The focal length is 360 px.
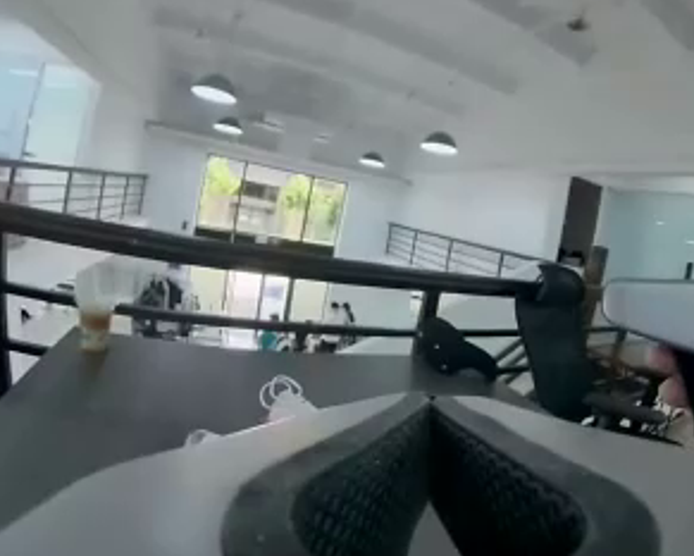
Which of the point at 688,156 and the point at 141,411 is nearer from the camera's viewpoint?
the point at 141,411

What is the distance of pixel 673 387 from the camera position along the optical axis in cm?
13.0

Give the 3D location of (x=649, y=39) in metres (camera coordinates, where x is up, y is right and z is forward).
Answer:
(2.597, 3.274, 2.556)

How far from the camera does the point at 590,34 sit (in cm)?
302.0

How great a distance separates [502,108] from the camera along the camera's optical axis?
5182 millimetres

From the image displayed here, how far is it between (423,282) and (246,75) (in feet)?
20.881

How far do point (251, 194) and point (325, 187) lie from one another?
1.499 m

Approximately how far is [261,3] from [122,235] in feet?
15.429

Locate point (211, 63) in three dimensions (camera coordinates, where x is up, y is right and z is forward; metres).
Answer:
(3.676, -2.562, 5.731)

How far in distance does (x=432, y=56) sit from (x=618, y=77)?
8.584 feet

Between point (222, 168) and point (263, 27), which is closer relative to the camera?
point (263, 27)

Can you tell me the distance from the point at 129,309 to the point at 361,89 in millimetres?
6597

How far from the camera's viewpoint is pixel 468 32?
3.839 m

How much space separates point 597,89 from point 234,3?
5.098m

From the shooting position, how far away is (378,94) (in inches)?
256.57

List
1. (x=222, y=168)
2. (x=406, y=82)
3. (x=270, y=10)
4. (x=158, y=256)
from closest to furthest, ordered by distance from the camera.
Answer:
1. (x=158, y=256)
2. (x=270, y=10)
3. (x=406, y=82)
4. (x=222, y=168)

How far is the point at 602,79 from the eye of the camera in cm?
350.2

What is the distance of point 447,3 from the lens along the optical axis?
11.074 feet

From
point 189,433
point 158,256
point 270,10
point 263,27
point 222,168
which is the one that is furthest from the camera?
point 222,168

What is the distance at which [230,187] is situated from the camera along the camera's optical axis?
7.058 metres

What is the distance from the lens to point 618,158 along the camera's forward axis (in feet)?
11.010

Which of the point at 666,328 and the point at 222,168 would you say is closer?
the point at 666,328

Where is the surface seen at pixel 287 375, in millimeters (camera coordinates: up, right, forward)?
(-248, -153, 936)
